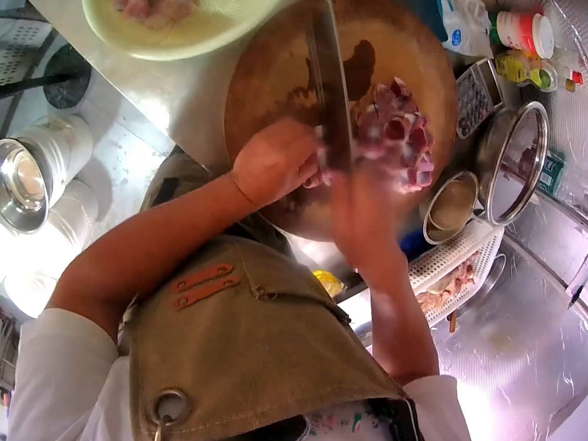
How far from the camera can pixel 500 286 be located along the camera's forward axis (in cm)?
112.7

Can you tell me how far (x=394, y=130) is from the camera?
0.319m

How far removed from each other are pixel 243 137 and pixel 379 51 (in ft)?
0.768

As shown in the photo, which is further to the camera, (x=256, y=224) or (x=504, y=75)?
(x=504, y=75)

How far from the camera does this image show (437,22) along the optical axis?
292 millimetres

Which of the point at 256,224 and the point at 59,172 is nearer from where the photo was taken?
the point at 256,224

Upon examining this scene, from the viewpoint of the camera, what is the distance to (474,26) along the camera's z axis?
32.2 centimetres

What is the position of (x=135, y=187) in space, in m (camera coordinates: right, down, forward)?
(-0.787, -0.156, 1.099)

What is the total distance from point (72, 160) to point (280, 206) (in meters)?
0.881

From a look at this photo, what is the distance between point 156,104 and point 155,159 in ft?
2.793

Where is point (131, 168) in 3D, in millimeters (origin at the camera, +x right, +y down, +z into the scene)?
(-774, -237, 1031)

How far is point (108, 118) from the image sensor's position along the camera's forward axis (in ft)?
2.657

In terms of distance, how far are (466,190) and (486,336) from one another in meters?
1.266

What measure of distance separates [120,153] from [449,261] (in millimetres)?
1303

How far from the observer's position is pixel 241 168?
0.951ft

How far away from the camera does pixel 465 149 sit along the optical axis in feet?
1.656

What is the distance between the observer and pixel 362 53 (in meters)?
0.294

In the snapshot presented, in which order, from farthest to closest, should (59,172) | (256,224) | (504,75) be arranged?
(59,172)
(504,75)
(256,224)

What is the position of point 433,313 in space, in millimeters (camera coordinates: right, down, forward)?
(455, 307, 715)

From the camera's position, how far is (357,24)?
269 mm

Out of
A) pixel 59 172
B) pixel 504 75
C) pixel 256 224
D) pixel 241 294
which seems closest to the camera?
pixel 241 294

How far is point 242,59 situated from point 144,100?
165 millimetres
